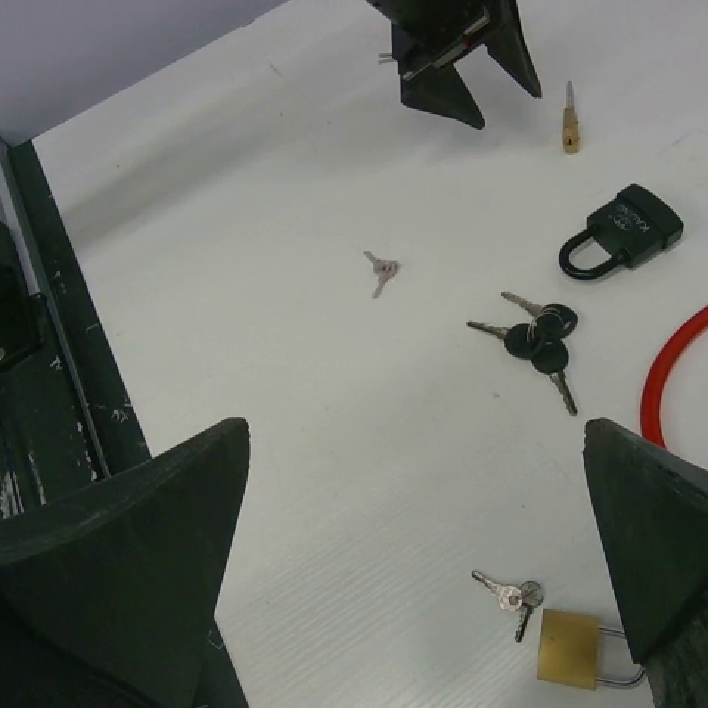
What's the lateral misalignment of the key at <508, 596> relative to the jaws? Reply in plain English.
Measured sideways from the fingers, the position of the key at <508, 596> is 5.3 centimeters right.
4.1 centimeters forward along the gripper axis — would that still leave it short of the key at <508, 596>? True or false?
False.
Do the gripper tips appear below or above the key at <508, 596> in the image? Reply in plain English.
The gripper tips appear above the key at <508, 596> in the image.
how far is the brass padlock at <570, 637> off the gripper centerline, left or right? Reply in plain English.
Measured left/right from the fingertips, the brass padlock at <570, 637> sits 8.4 centimeters right.
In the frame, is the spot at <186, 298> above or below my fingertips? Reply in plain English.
The spot at <186, 298> appears above the fingertips in the frame.
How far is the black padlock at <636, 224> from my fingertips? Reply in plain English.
The black padlock at <636, 224> lies roughly 34.4 centimeters from the fingertips.
